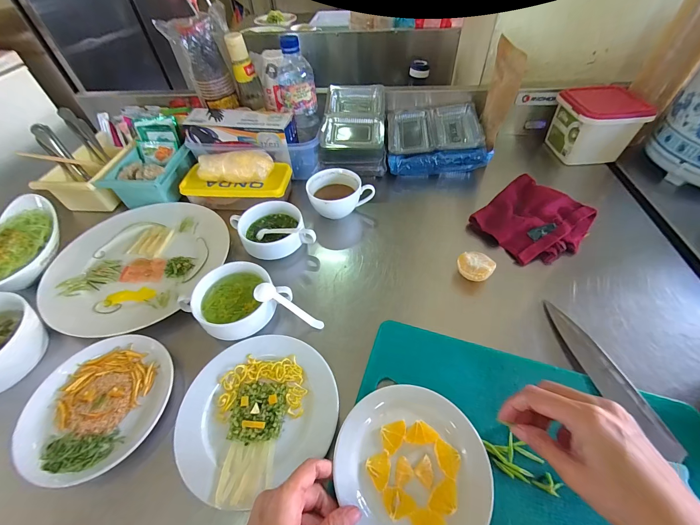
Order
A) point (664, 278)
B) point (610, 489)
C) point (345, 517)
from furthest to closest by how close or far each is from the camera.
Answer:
point (664, 278)
point (345, 517)
point (610, 489)

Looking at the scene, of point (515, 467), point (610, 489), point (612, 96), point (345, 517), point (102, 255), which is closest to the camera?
point (610, 489)

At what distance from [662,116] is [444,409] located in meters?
0.690

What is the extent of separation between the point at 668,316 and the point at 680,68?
1.511 ft

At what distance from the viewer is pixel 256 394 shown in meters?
0.352

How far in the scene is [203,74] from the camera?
0.589 metres

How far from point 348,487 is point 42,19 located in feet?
8.561

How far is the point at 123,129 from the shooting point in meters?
0.669

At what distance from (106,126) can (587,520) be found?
3.289 ft

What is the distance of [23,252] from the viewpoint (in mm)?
475

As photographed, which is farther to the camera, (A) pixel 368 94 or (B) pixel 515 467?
(A) pixel 368 94

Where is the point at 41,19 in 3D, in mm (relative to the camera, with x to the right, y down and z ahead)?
(-1654, -1304, 1635)

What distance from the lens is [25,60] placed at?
1.710 m

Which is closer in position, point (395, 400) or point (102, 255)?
point (395, 400)

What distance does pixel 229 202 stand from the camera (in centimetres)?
58.1

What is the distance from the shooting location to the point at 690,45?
20.24 inches

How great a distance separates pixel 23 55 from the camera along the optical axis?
169.1 cm

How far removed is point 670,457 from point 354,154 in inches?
23.13

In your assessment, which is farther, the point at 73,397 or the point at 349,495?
the point at 73,397

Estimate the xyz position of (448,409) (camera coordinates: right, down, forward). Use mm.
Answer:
(103, 153, 319)

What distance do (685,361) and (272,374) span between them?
493 millimetres

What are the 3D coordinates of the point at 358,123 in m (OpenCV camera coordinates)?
(0.016, -0.279, 0.612)

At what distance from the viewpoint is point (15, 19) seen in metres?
1.613
